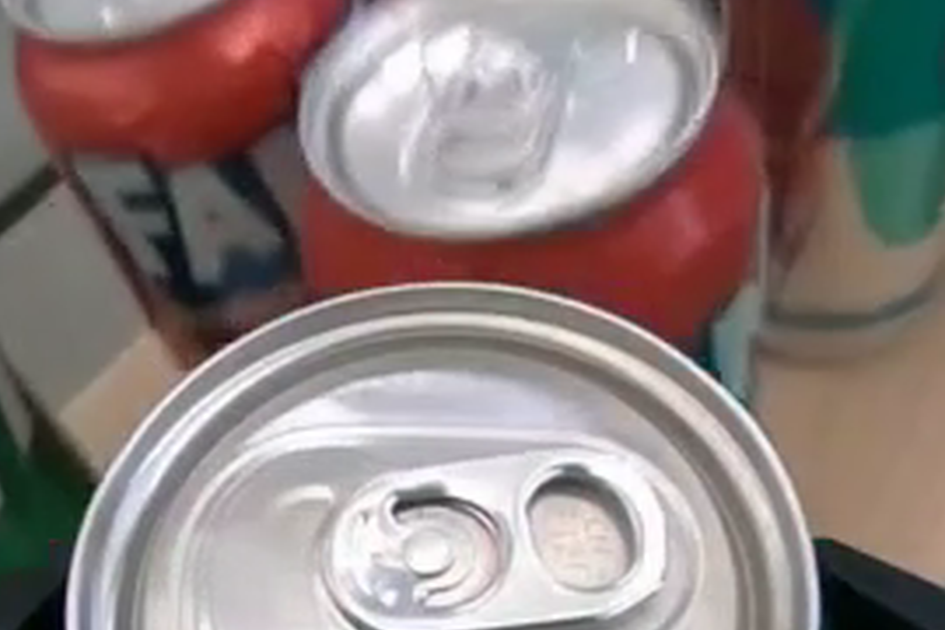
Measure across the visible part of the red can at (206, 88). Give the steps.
Actual span: about 5.5 cm
Endpoints: (61, 167), (345, 14)
Span in pixels = sqrt((345 - 61)^2 + (167 - 14)^2) = 323 px
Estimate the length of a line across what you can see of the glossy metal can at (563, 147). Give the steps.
Actual span: about 6.3 cm
Endpoints: (306, 85), (762, 195)
Span in pixels = sqrt((762 - 306)^2 + (195 - 85)^2) = 469 px
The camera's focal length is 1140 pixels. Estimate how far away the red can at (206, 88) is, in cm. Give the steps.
Distance = focal length * actual span / span in pixels = 1140 * 5.5 / 323 = 19.4 cm
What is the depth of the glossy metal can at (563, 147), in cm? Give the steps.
Distance = focal length * actual span / span in pixels = 1140 * 6.3 / 469 = 15.3 cm
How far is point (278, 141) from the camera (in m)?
0.19
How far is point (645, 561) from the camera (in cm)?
8.2
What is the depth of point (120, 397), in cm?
32.7
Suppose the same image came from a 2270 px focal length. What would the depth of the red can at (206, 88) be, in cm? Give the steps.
Distance = focal length * actual span / span in pixels = 2270 * 5.5 / 323 = 38.7 cm
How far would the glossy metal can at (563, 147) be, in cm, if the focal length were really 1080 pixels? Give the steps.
Distance = focal length * actual span / span in pixels = 1080 * 6.3 / 469 = 14.5 cm
